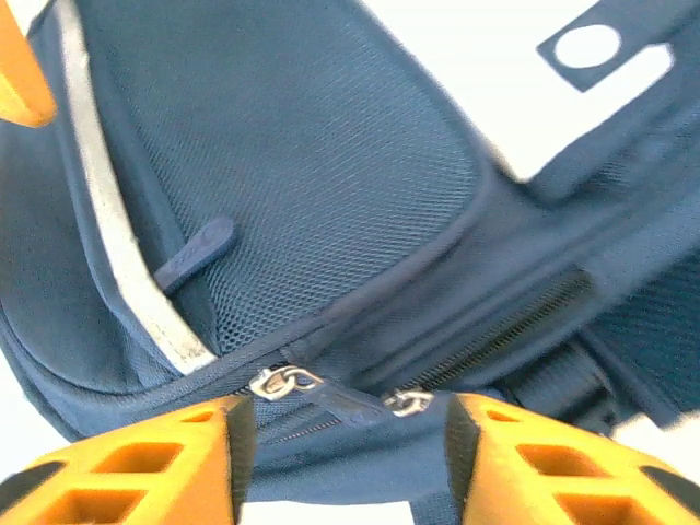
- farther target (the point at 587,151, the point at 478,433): the point at 587,151
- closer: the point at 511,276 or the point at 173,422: the point at 173,422
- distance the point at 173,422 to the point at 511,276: 3.9 in
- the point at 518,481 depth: 2.3 in
